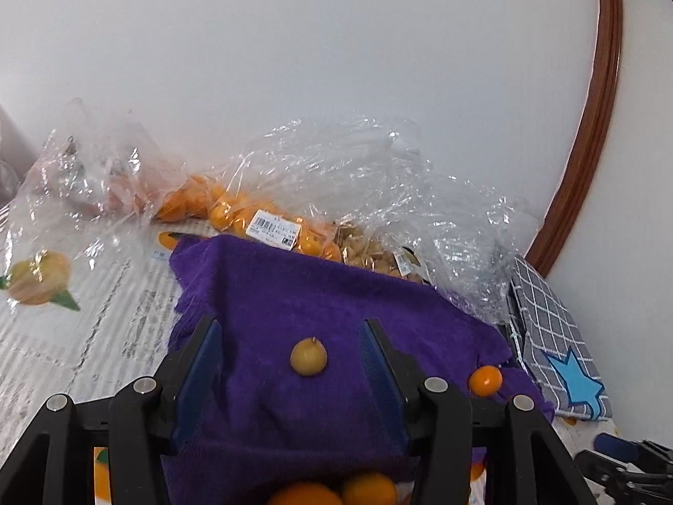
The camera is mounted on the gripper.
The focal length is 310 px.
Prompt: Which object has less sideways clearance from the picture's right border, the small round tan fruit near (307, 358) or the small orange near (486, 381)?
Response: the small orange

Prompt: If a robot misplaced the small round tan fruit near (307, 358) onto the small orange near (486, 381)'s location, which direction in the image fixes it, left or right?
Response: left

